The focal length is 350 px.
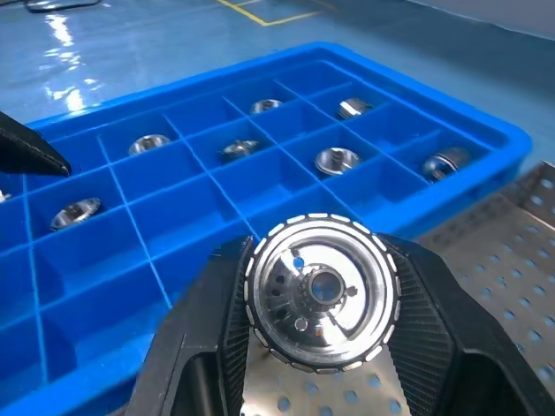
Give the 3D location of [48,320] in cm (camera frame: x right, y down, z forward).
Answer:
(-11.7, 5.7, 17.4)

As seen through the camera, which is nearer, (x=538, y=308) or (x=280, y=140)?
(x=538, y=308)

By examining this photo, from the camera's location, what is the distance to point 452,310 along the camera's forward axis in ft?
0.22

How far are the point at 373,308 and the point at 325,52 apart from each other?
1.088 ft

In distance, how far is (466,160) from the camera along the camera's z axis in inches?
9.70

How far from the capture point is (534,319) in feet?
0.67

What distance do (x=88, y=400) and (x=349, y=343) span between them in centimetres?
10.5

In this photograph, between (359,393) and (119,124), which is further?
(119,124)

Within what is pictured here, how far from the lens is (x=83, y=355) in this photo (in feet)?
0.63

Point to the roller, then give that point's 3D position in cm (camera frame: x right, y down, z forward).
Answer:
(323, 291), at (1.1, 2.0, 8.3)

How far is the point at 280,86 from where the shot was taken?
344mm

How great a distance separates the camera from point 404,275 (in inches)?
3.29

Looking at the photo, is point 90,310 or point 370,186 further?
point 370,186

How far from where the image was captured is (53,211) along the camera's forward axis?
0.24m

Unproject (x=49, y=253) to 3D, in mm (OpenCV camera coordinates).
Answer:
(-142, 28, 212)

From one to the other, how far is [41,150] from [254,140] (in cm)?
15.9

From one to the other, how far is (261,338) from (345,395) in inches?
4.85

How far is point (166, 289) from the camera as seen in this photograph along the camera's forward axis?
208 millimetres
